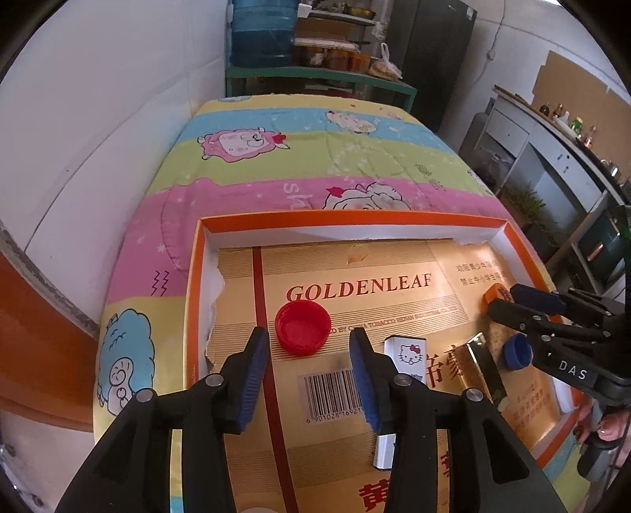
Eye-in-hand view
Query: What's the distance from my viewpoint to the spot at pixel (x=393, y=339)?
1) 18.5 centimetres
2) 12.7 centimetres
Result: 2)
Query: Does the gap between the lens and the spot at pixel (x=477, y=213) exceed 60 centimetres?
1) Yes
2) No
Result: 2)
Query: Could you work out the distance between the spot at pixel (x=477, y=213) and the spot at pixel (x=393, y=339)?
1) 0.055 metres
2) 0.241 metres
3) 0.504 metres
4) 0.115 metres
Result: 2)
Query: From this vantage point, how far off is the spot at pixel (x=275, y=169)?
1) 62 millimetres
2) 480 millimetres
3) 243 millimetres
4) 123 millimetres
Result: 3)
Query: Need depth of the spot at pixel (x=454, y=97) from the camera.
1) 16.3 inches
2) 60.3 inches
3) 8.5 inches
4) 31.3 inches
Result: 2)
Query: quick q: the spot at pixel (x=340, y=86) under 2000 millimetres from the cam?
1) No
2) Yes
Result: 2)
